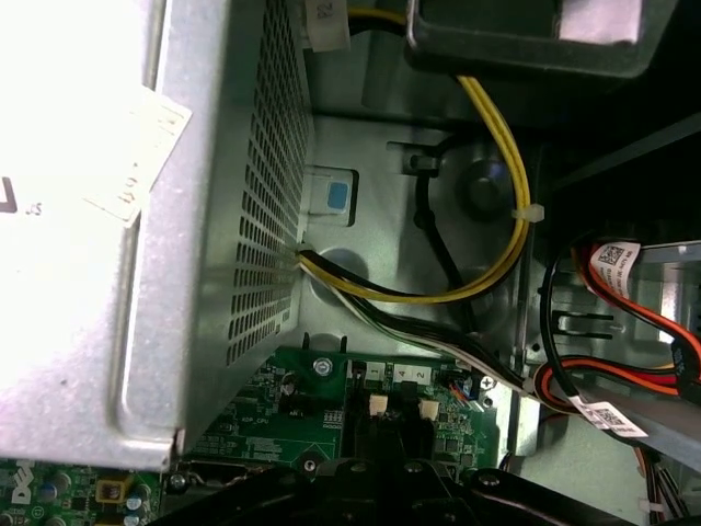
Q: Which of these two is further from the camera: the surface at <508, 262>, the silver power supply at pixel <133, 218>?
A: surface at <508, 262>
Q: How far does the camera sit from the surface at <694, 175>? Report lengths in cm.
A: 11.9
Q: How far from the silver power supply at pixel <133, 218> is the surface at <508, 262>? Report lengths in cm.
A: 11.8
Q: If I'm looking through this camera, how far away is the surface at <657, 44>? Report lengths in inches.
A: 2.1
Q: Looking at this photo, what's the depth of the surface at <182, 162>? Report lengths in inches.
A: 1.9
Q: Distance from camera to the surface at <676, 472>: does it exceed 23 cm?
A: no
